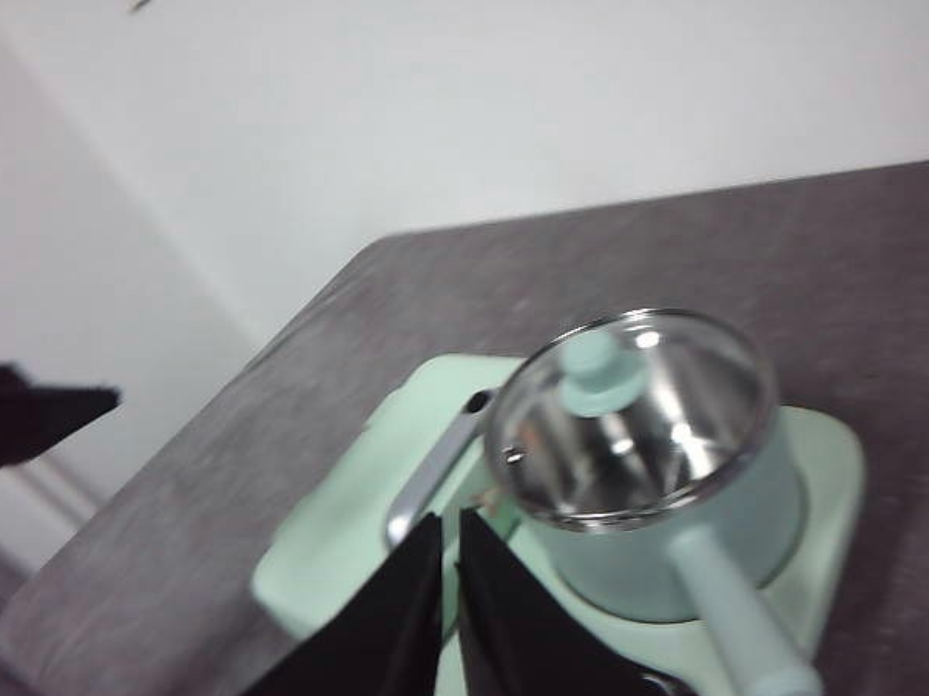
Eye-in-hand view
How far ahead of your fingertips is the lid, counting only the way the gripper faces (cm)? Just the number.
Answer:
22.2
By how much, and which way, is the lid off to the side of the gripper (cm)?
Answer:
right by 9.2
